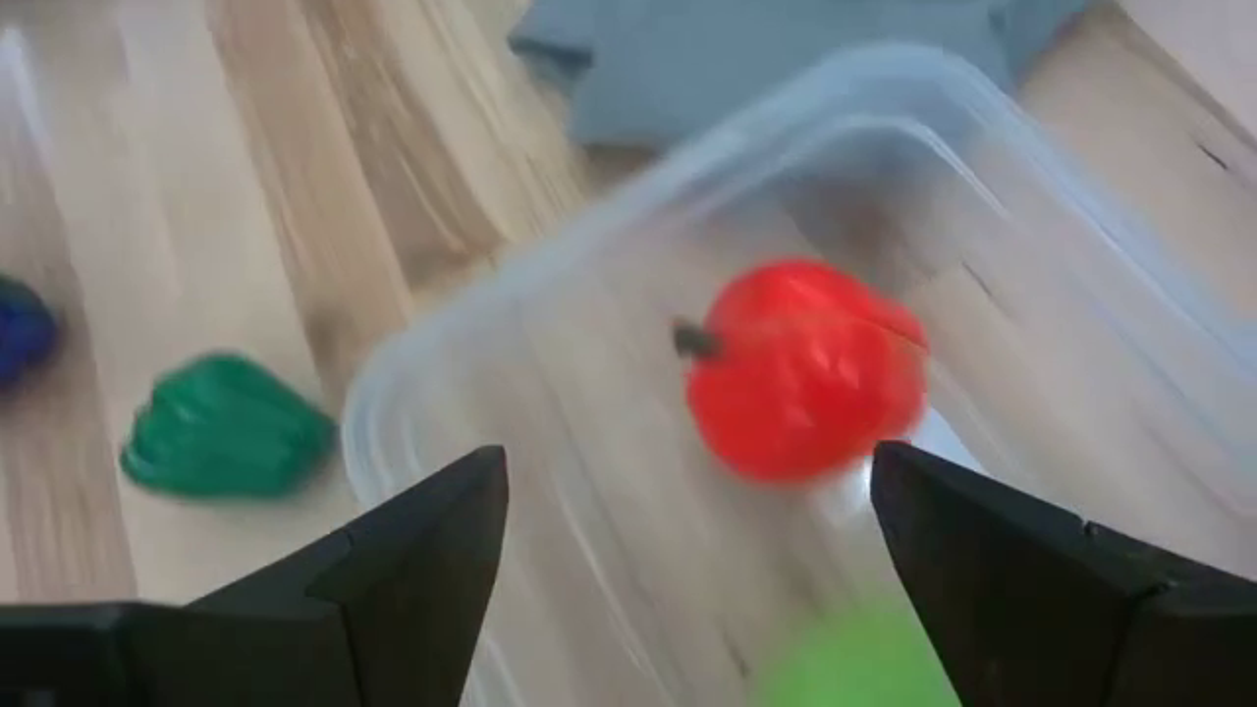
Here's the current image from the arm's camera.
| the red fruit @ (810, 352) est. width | 0.06 meters |
